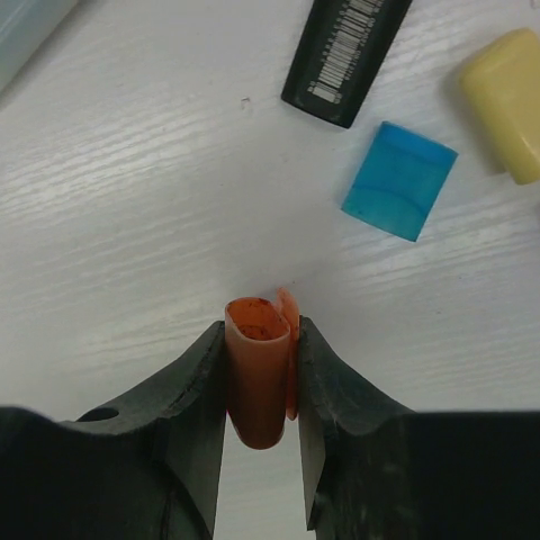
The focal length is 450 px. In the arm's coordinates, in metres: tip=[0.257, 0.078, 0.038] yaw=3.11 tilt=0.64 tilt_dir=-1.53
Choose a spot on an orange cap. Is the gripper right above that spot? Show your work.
Orange cap: pixel (257, 377)
Spot straight below the gripper: (263, 330)
Gap right in the picture: about 0.001 m
Gap up in the picture: about -0.003 m
Picture right, in the arm's axes = (cos(yaw), sin(yaw)) = (cos(3.11), sin(3.11)) = (-1.000, 0.032)
Picture up, in the arm's axes = (-sin(yaw), cos(yaw)) = (-0.032, -1.000)
Move = gap right * picture right + gap up * picture up = 0.001 * (-1.000, 0.032) + (-0.003) * (-0.032, -1.000) = (-0.001, 0.003) m
New position = tip + move = (0.257, 0.078) + (-0.001, 0.003) = (0.256, 0.081) m
Length of the move = sqrt((-0.001)^2 + 0.003^2) = 0.003 m
Lined up (within 0.02 m)? 0.003 < 0.02, so yes
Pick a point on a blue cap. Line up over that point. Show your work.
Blue cap: pixel (399, 179)
Spot straight below the gripper: (263, 330)
Gap right in the picture: about 0.043 m
Gap up in the picture: about 0.049 m
Picture right, in the arm's axes = (cos(yaw), sin(yaw)) = (cos(3.11), sin(3.11)) = (-1.000, 0.032)
Picture up, in the arm's axes = (-sin(yaw), cos(yaw)) = (-0.032, -1.000)
Move = gap right * picture right + gap up * picture up = 0.043 * (-1.000, 0.032) + 0.049 * (-0.032, -1.000) = (-0.045, -0.048) m
New position = tip + move = (0.257, 0.078) + (-0.045, -0.048) = (0.212, 0.030) m
Length of the move = sqrt((-0.045)^2 + (-0.048)^2) = 0.066 m
Already lined up (within 0.02 m)? 0.066 >= 0.02, so no
